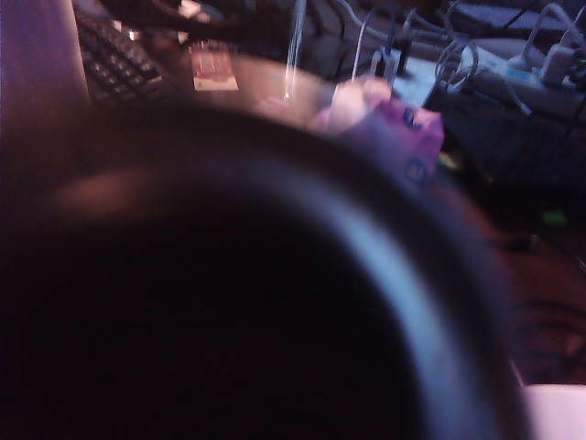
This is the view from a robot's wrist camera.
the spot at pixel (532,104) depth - 23 in
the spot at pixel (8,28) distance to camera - 9 in
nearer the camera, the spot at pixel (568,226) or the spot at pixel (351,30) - the spot at pixel (568,226)
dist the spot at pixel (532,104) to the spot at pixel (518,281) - 15 in
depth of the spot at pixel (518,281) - 12 in
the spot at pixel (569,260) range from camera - 13 in
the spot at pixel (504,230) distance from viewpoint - 14 in
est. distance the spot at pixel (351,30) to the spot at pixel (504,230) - 22 in
